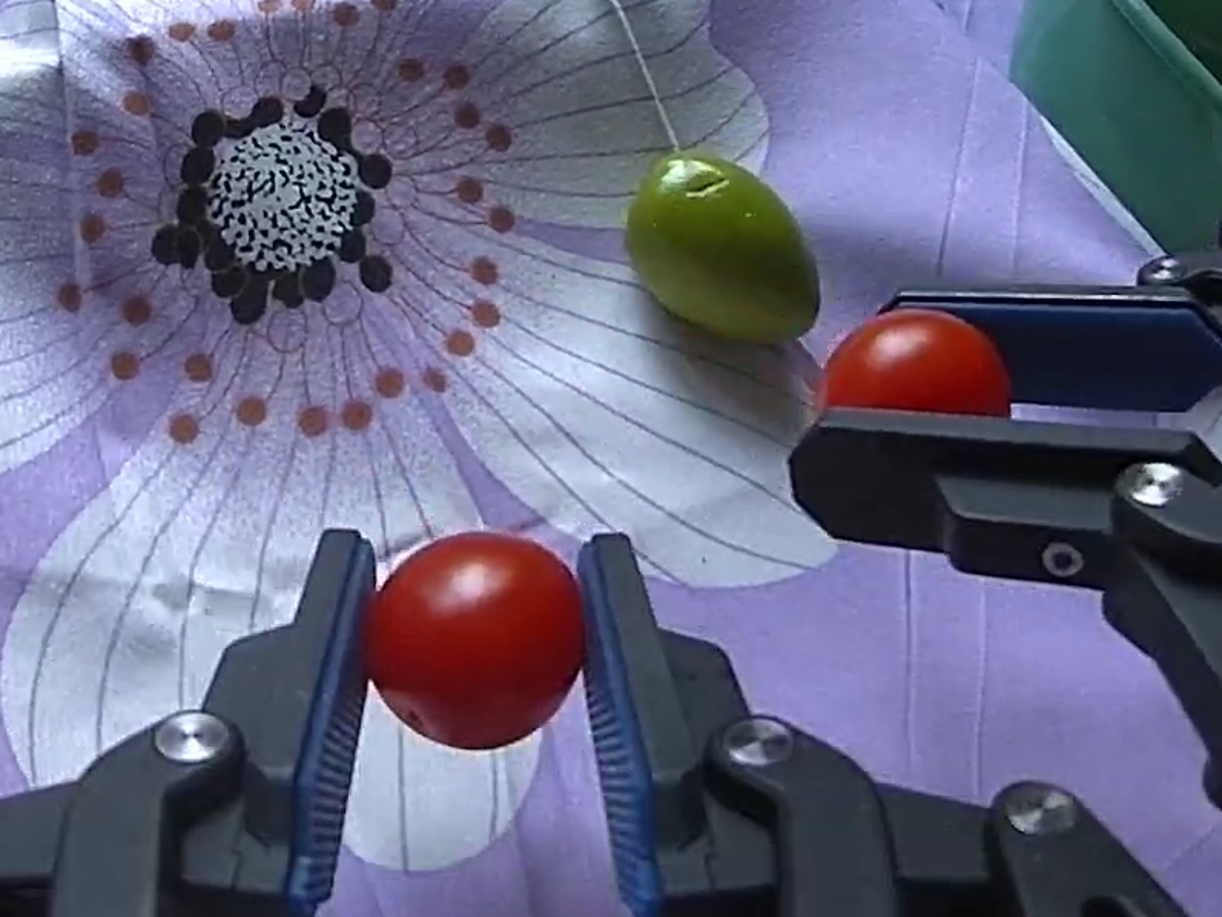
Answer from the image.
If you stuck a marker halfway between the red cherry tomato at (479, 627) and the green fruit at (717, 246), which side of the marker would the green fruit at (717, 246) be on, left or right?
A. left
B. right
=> B
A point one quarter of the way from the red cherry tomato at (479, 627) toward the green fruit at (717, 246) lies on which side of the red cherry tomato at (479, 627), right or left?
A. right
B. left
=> A
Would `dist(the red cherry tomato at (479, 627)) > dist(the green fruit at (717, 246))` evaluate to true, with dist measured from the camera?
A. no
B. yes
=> A
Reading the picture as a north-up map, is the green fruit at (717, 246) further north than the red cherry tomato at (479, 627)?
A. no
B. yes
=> B
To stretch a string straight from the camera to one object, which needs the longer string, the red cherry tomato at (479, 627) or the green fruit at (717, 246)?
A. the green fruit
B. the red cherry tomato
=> A
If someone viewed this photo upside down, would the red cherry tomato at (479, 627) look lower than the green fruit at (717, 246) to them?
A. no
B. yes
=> A
